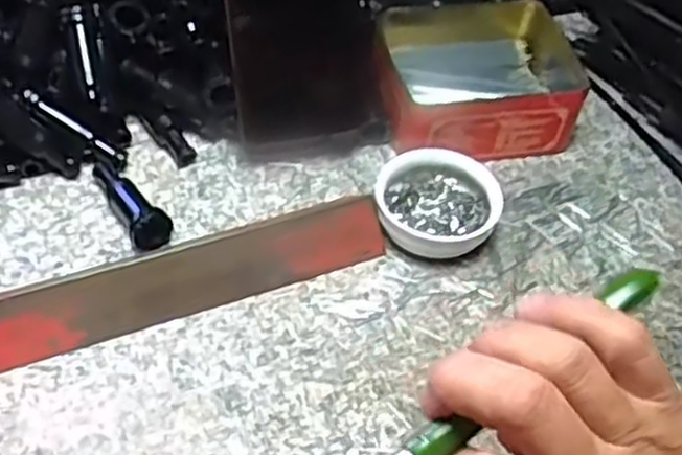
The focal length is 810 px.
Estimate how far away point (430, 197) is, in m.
0.460
